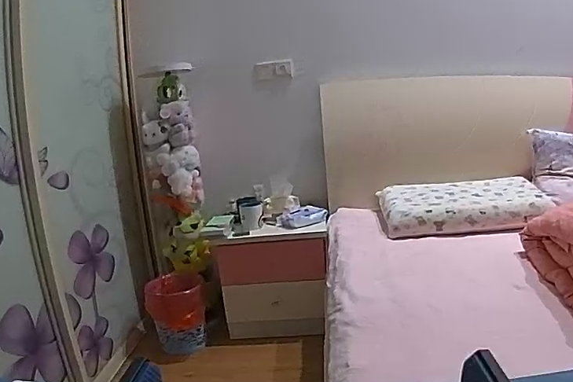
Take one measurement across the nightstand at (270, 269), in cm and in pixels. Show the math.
True size ≈ 47.1 cm
Edge pixels: (268, 225), (274, 337)
Apparent size = √((274 - 268)² + (337 - 225)²) = 112 px
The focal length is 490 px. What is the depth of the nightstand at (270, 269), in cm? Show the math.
Distance = focal length × true size / apparent size = 490 × 47.1 / 112 = 206.1 cm
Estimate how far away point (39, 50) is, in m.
1.382
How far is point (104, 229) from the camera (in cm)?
186.1
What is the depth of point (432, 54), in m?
2.042
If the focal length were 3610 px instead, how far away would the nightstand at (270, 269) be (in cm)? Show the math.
Distance = focal length × true size / apparent size = 3610 × 47.1 / 112 = 1518.1 cm
